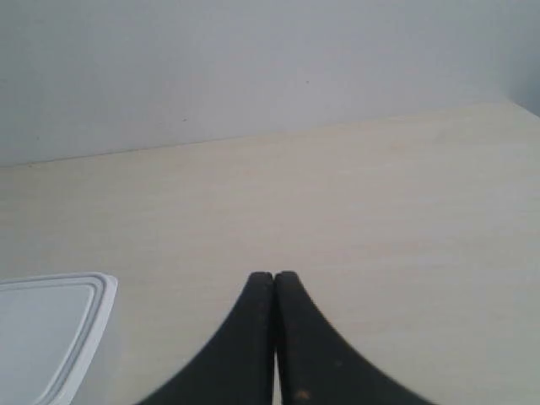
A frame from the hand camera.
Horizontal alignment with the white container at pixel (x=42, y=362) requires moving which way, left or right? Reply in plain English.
With respect to the fingers, the white container at pixel (x=42, y=362) is located on the left.
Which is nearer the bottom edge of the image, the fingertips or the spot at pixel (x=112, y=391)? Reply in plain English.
The spot at pixel (x=112, y=391) is nearer the bottom of the image than the fingertips.
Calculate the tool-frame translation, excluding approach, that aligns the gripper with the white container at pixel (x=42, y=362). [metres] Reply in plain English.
The sideways and vertical offset from the gripper's axis to the white container at pixel (x=42, y=362) is 0.150 metres to the left and 0.132 metres down.
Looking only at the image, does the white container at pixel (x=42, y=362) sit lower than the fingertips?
Yes.
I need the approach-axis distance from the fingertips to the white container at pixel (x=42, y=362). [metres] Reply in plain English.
The forward offset of the white container at pixel (x=42, y=362) from the gripper's fingertips along the gripper's pointing direction is 0.120 metres.
